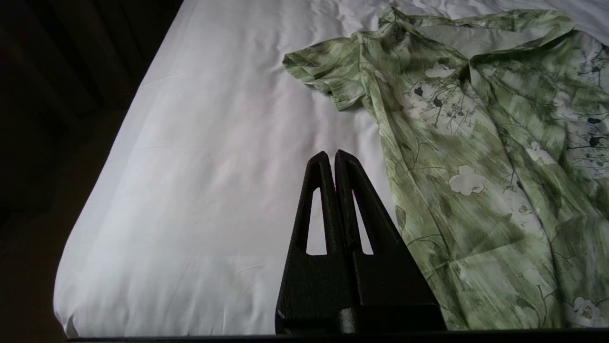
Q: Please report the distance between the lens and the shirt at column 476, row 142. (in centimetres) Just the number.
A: 42.7
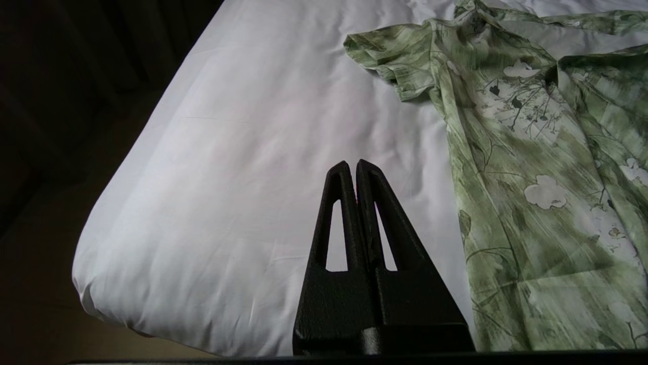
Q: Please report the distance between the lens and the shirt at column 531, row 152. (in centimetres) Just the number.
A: 39.2
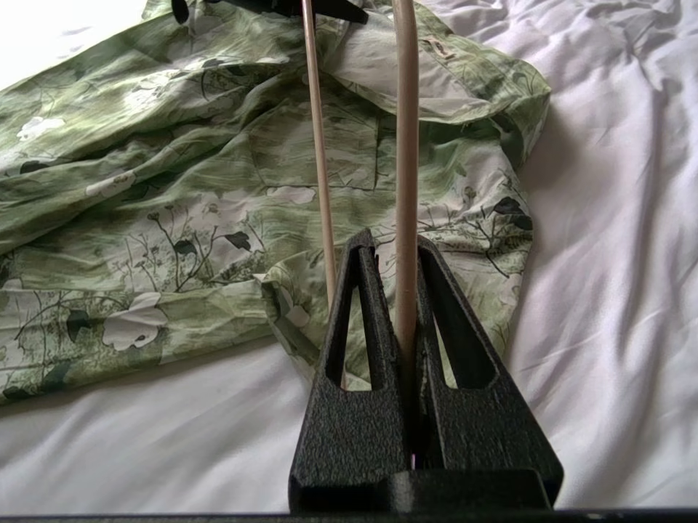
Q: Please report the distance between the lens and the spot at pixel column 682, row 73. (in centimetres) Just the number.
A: 42.0
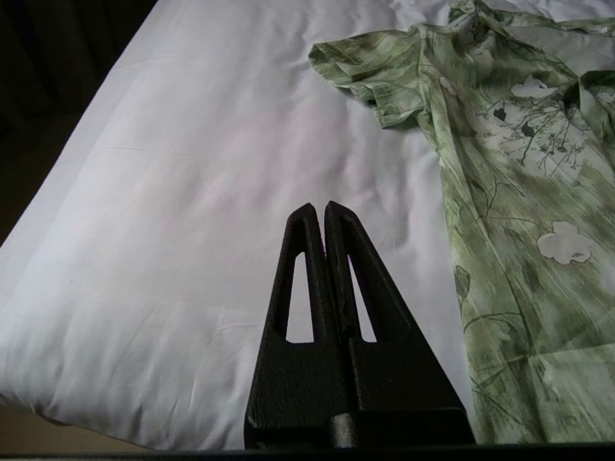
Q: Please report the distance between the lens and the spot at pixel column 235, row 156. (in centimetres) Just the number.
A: 39.2
